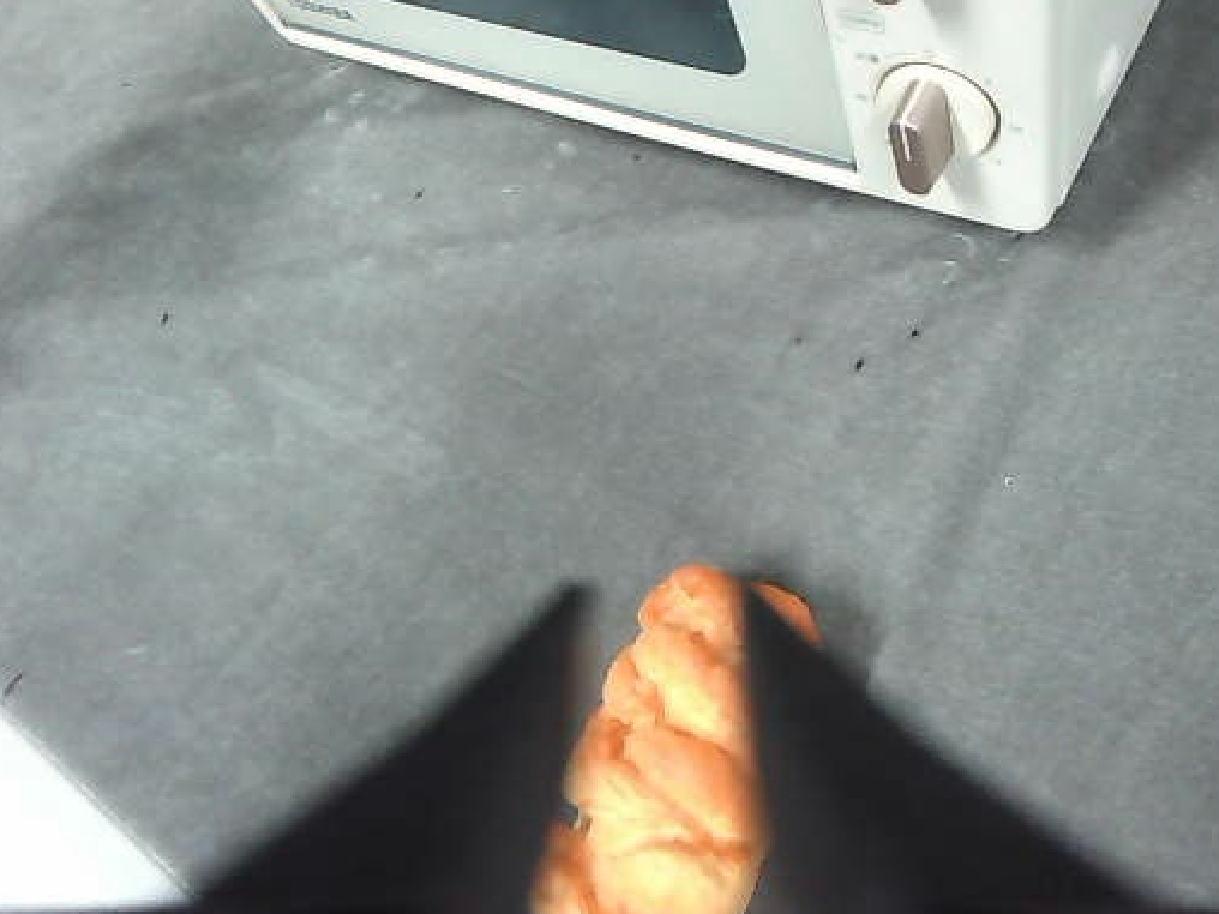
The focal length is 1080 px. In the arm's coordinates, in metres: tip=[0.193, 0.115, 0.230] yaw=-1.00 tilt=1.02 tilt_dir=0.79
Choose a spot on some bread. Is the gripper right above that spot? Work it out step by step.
Bread: pixel (661, 766)
Where the gripper would land: (909, 901)
Offset right in the picture ≈ -0.055 m
Offset up in the picture ≈ 0.028 m
Picture right, in the arm's axes = (cos(yaw), sin(yaw)) = (cos(-1.00), sin(-1.00)) = (0.540, -0.841)
Picture up, in the arm's axes = (-sin(yaw), cos(yaw)) = (0.841, 0.540)
Move = offset right × picture right + offset up × picture up = -0.055 × (0.540, -0.841) + 0.028 × (0.841, 0.540) = (-0.006, 0.061) m
Target = tip + move = (0.193, 0.115) + (-0.006, 0.061) = (0.187, 0.176) m
Distance to move = √((-0.006)² + 0.061²) = 0.061 m
Lined up (within 0.02 m)? 0.061 ≥ 0.02, so no
